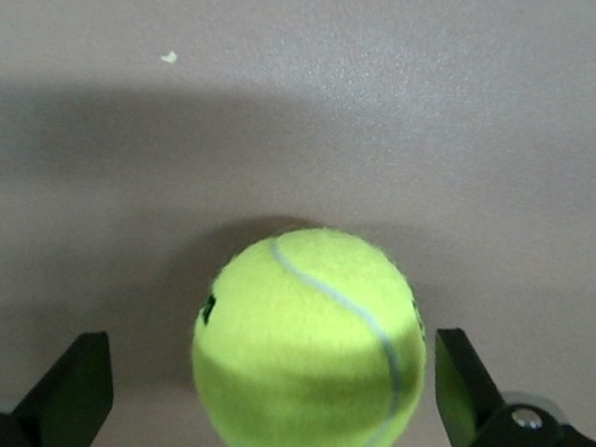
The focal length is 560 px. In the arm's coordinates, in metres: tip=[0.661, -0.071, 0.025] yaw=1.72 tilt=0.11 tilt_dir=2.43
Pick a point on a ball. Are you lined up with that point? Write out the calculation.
Ball: at (310, 352)
Spot straight below the gripper: (274, 344)
Offset right in the image ≈ 0.008 m
Offset up in the image ≈ 0.012 m
Image right, in the arm's axes = (cos(yaw), sin(yaw)) = (cos(1.72), sin(1.72)) = (-0.149, 0.989)
Image up, in the arm's axes = (-sin(yaw), cos(yaw)) = (-0.989, -0.149)
Move = offset right · image right + offset up · image up = 0.008 · (-0.149, 0.989) + 0.012 · (-0.989, -0.149) = (-0.013, 0.006) m
Target = tip + move = (0.661, -0.071) + (-0.013, 0.006) = (0.648, -0.065) m
Distance to move = √((-0.013)² + 0.006²) = 0.014 m
Lined up (within 0.02 m)? 0.014 < 0.02, so yes
